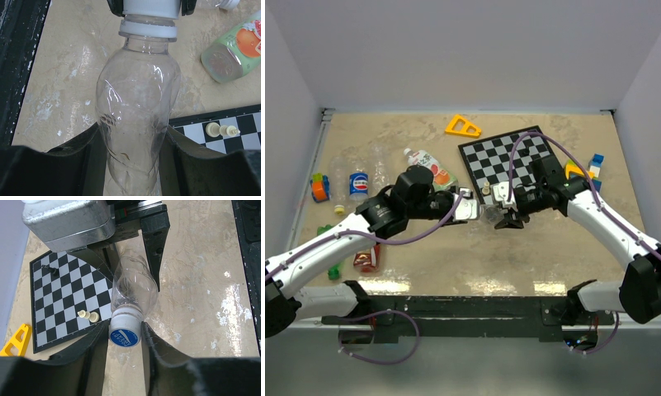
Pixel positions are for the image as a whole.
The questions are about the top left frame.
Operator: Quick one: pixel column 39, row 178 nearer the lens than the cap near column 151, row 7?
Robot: Yes.
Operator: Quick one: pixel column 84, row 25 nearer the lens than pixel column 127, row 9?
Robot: No.
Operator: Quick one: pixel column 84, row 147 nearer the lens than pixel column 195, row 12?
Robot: Yes.
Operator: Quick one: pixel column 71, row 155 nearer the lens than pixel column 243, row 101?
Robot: Yes.
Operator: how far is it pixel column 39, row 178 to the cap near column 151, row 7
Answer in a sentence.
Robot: Pixel column 39, row 178 and the cap near column 151, row 7 are 78 mm apart.
